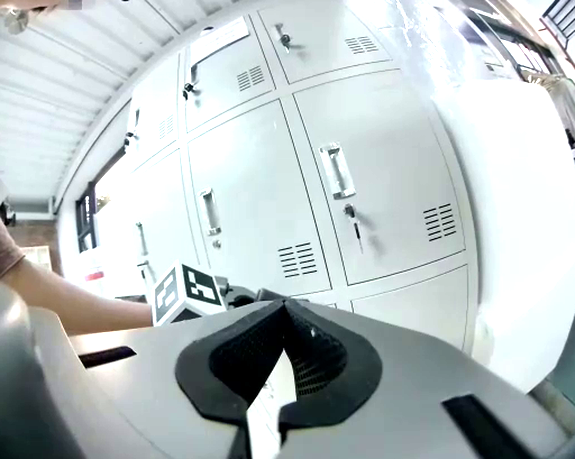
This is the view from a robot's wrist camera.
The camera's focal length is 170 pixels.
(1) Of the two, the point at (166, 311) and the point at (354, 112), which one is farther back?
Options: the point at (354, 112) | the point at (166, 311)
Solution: the point at (354, 112)
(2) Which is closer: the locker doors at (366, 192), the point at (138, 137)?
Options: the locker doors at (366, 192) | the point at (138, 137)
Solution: the locker doors at (366, 192)
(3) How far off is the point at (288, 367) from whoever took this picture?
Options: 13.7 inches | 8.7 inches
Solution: 13.7 inches
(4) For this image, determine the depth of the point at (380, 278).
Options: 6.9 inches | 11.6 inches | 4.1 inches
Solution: 11.6 inches
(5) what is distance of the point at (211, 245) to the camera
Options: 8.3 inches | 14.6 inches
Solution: 14.6 inches
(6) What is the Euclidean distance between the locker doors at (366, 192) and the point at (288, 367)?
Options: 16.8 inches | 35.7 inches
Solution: 16.8 inches
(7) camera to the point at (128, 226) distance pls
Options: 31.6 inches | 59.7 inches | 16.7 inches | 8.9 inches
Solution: 59.7 inches
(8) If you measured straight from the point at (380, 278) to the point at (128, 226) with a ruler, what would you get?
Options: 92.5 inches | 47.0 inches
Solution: 92.5 inches
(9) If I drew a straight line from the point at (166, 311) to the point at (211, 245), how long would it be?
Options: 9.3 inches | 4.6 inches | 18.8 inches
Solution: 9.3 inches
